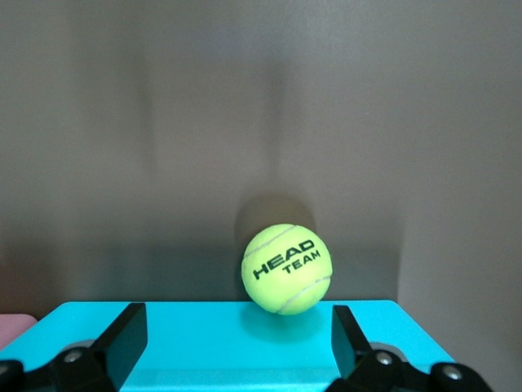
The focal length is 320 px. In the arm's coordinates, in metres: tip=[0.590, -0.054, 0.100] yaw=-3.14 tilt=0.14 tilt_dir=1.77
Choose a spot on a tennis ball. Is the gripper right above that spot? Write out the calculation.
Tennis ball: pixel (287, 263)
Spot straight below the gripper: (244, 258)
Offset right in the picture ≈ 0.028 m
Offset up in the picture ≈ 0.005 m
Picture right, in the arm's axes = (cos(yaw), sin(yaw)) = (cos(-3.14), sin(-3.14)) = (-1.000, -0.002)
Picture up, in the arm's axes = (-sin(yaw), cos(yaw)) = (0.002, -1.000)
Move = offset right × picture right + offset up × picture up = 0.028 × (-1.000, -0.002) + 0.005 × (0.002, -1.000) = (-0.028, -0.005) m
Goal = tip + move = (0.590, -0.054) + (-0.028, -0.005) = (0.562, -0.059) m
Length of the move = √((-0.028)² + (-0.005)²) = 0.028 m
Lined up (within 0.02 m)? 0.028 ≥ 0.02, so no
